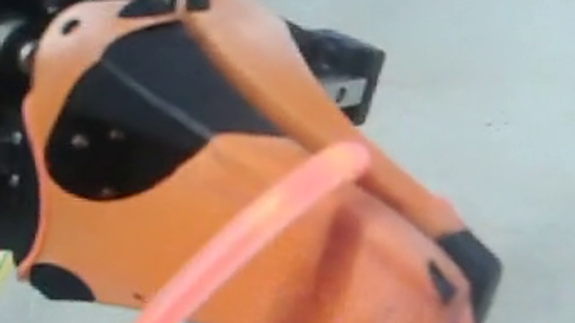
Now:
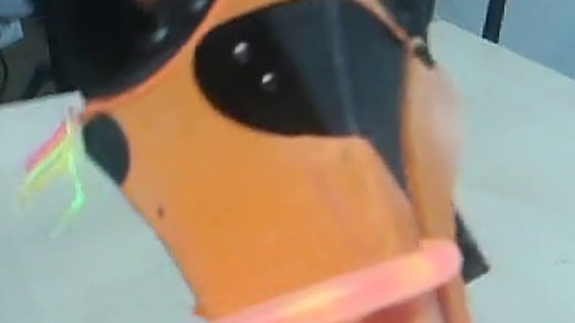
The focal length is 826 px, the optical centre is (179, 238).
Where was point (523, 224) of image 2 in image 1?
[442, 108]
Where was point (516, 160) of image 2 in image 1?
[418, 52]
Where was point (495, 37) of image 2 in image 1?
out of view
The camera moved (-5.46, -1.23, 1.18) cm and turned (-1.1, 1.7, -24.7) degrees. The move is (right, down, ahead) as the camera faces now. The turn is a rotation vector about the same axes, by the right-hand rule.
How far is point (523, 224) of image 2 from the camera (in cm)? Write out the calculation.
In image 1: (442, 108)
Lens distortion: small
Corrected for the turn = (442, 108) rotated by (1.1, -1.7, 24.7) degrees = (450, 209)
Shift in x = 450 − 523 = -73 px
Pixels from centre = 450 − 179 = 271 px
Depth = (focal length × move right − pixels from centre × move ahead) / shift = (826 × (-5.46) − 271 × 1.18) / (-73) = (-4509.96 − 319.78) / (-73) = -4829.74 / (-73) = 66.2 cm
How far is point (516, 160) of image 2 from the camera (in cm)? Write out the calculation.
In image 1: (418, 52)
Lens distortion: small
Corrected for the turn = (418, 52) rotated by (1.1, -1.7, 24.7) degrees = (452, 149)
Shift in x = 452 − 516 = -64 px
Pixels from centre = 452 − 179 = 273 px
Depth = (focal length × move right − pixels from centre × move ahead) / shift = (826 × (-5.46) − 273 × 1.18) / (-64) = (-4509.96 − 322.14) / (-64) = -4832.1 / (-64) = 75.5 cm
